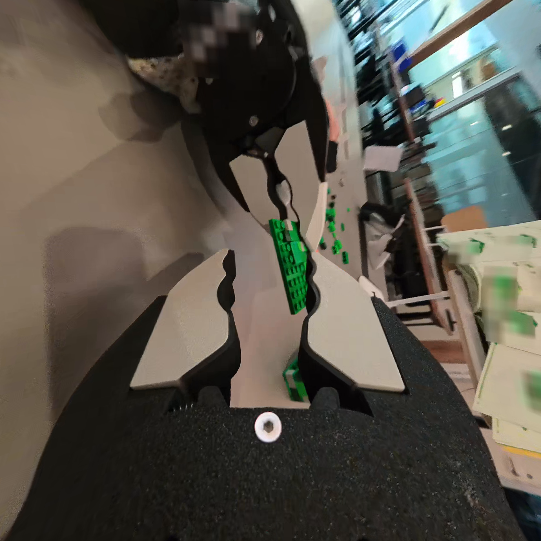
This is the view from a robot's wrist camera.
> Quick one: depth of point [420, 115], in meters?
3.846
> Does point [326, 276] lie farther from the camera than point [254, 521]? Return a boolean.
true
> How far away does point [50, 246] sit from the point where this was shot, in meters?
0.125
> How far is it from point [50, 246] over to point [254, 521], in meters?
0.157
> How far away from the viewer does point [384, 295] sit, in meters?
0.622
